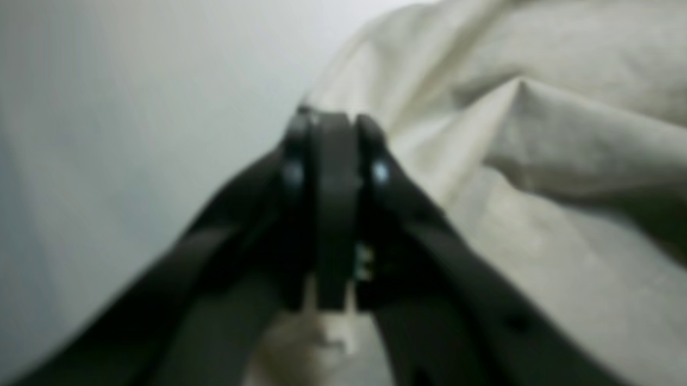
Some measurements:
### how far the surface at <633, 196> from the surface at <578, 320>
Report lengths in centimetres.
About 5.2 centimetres.

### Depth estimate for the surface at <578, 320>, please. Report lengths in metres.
About 0.185 metres.

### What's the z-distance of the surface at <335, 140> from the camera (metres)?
About 0.104 metres.

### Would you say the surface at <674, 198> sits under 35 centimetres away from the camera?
Yes.

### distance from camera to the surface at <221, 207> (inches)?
About 3.4 inches.

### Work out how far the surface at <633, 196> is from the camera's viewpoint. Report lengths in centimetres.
About 18.4 centimetres.

